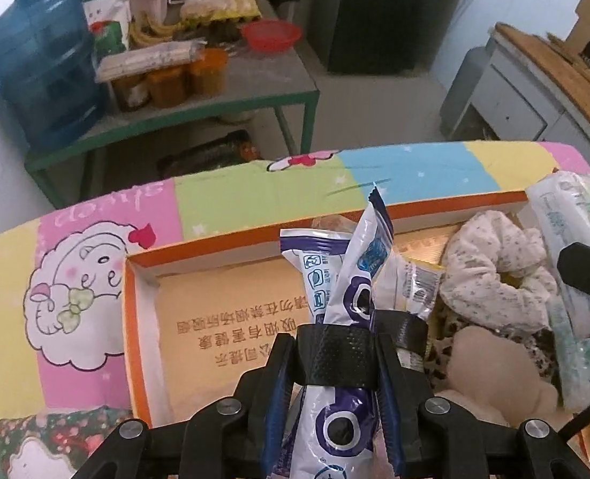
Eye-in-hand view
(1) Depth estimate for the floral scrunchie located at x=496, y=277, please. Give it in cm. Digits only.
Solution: 17.0
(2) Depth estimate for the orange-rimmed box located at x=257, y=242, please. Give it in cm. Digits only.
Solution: 18.6
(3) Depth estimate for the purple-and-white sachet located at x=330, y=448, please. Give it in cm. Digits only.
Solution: 7.9
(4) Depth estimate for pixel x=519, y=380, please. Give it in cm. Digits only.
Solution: 10.7
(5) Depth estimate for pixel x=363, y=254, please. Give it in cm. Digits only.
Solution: 11.3
